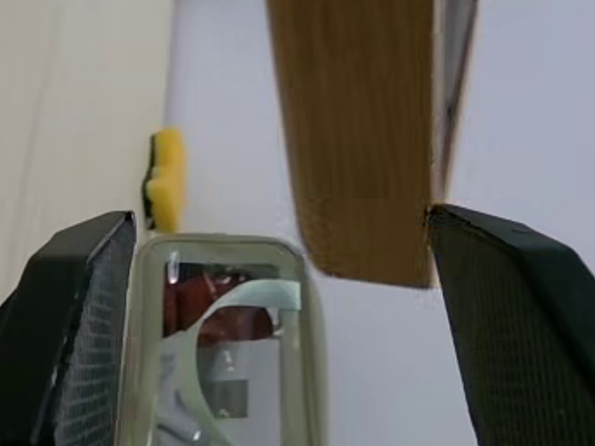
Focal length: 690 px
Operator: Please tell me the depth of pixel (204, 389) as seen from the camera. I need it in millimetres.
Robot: 488 millimetres.
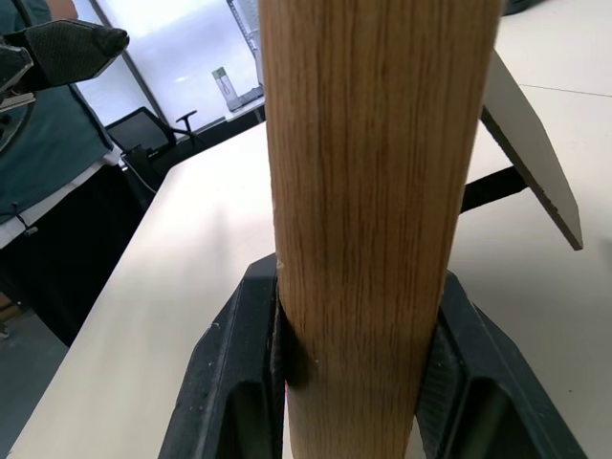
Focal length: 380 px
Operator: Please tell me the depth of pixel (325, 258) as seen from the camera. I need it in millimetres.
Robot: 59 millimetres.
